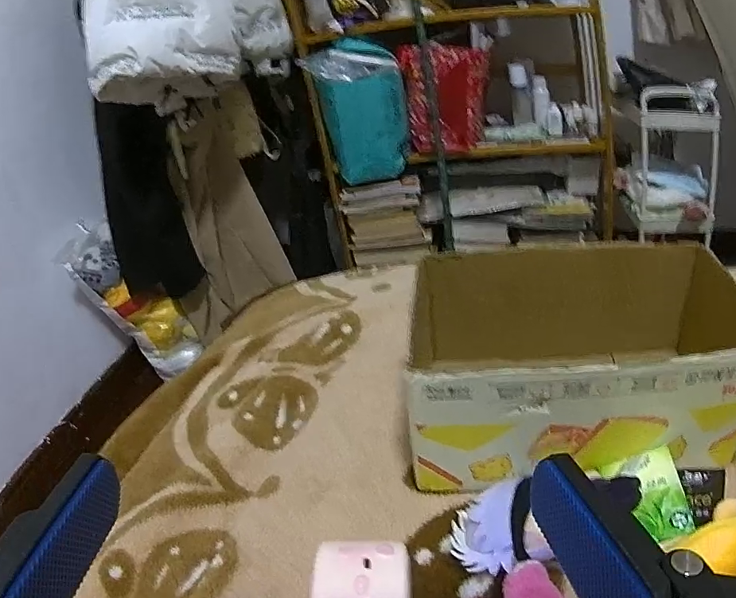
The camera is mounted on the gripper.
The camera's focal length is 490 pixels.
Q1. Distance of the green tissue pack at <663, 490> relative to the purple-white plush at <480, 534>? Tell me briefly.
A1. Somewhere around 116 mm.

Q2. What depth would a depth sensor at the camera report for the green tissue pack at <663, 490>? Tell me briefly.
A2. About 238 mm from the camera.

Q3. Verify: the purple-white plush at <480, 534> has smaller depth from the camera than pixel <597, 114>. Answer yes or no.
A3. Yes.

Q4. how far away is pixel <536, 259> from the camera in this shot
Answer in a sentence.
A4. Pixel <536, 259> sits about 370 mm away.

Q5. i need the depth for pixel <428, 315>
Tell me briefly.
A5. 400 mm or so.

Q6. Depth to pixel <69, 303>, please. Tell me briefly.
A6. 1054 mm or so.

Q7. Tell me the distance between the camera and pixel <75, 71>. Answer in a sentence.
A7. It's roughly 1024 mm from the lens.

